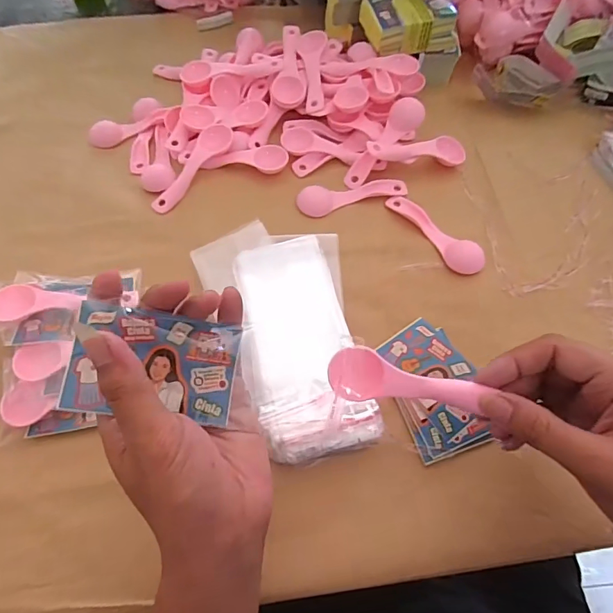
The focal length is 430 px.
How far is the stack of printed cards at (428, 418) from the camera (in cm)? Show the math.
Edge pixels: (412, 321), (464, 452)
Real span parallel to the image plane ≈ 11.3 cm
Apparent span = sqrt((464 - 412)^2 + (452 - 321)^2) = 141 px
Depth = focal length * real span / apparent span = 430 * 11.3 / 141 = 34.5 cm
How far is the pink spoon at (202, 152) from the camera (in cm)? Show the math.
Edge pixels: (229, 127), (152, 207)
Real span parallel to the image plane ≈ 11.3 cm
Apparent span = sqrt((229 - 152)^2 + (207 - 127)^2) = 111 px
Depth = focal length * real span / apparent span = 430 * 11.3 / 111 = 43.8 cm
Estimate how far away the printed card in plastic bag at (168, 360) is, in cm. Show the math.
Edge pixels: (71, 354), (233, 379)
Real span parallel to the image plane ≈ 9.4 cm
Apparent span = sqrt((233 - 71)^2 + (379 - 354)^2) = 164 px
Depth = focal length * real span / apparent span = 430 * 9.4 / 164 = 24.6 cm
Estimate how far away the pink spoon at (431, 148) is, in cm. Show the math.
Edge pixels: (366, 151), (464, 151)
Real span parallel to the image plane ≈ 9.9 cm
Apparent span = 464 - 366 = 98 px
Depth = focal length * real span / apparent span = 430 * 9.9 / 98 = 43.4 cm
